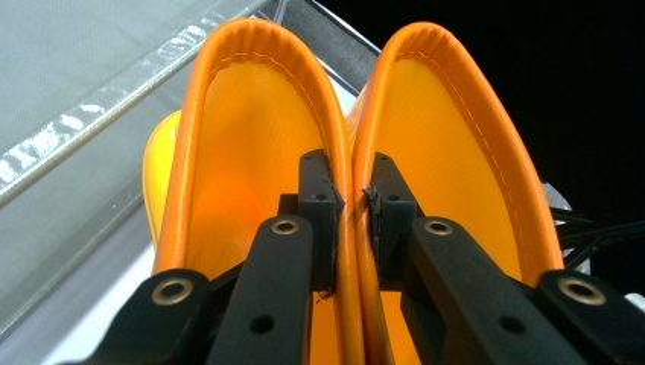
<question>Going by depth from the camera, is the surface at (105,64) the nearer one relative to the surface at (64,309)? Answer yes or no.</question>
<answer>no</answer>
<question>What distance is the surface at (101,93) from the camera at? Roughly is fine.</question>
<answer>25 cm</answer>
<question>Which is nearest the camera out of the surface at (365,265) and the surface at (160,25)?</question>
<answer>the surface at (365,265)</answer>
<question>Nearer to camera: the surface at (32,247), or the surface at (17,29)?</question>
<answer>the surface at (32,247)</answer>
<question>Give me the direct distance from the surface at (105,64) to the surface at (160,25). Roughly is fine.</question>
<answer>11 cm</answer>
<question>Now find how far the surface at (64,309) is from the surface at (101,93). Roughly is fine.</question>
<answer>23 cm</answer>
